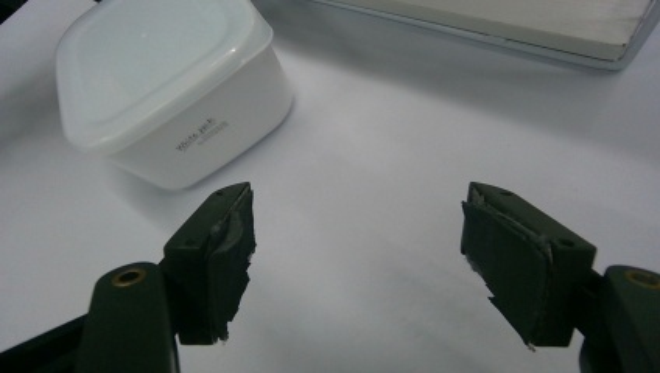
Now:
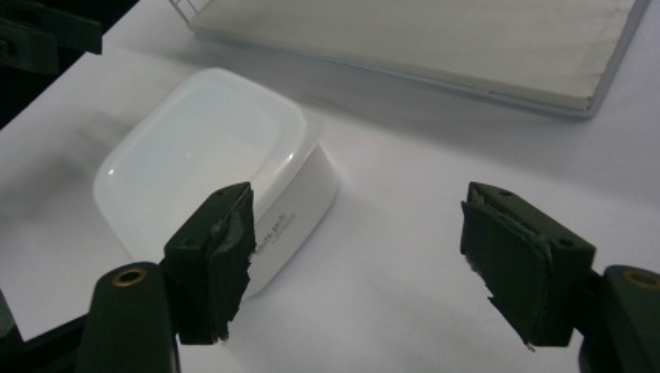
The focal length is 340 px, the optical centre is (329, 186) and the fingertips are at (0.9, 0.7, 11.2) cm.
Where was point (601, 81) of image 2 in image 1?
[640, 27]
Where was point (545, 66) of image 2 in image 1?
[573, 9]
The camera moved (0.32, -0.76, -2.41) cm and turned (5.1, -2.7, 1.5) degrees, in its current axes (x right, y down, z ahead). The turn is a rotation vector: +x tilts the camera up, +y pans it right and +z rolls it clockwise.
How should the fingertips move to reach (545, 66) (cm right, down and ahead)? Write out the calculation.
In image 1: (573, 9)
Lens distortion: small
Corrected for the turn = (573, 9) rotated by (-5.1, 2.7, -1.5) degrees = (583, 34)
Disparity in x = 583 - 545 = 38 px
Pixels from centre = 583 - 329 = 254 px
Depth = (focal length * move right - pixels from centre * move ahead) / disparity = (340 * 0.32 - 254 * (-2.41)) / 38 = (108.8 - (-612.14)) / 38 = 720.94 / 38 = 19.0 cm
Right of the camera ≈ 12.2 cm
Down from the camera ≈ -6.8 cm
Offset = (right, down, depth) - fingertips = (12.2, -6.8, 19.0) - (0.9, 0.7, 11.2) = (11.3, -7.5, 7.8) cm
Is that point where the fingertips would close? no
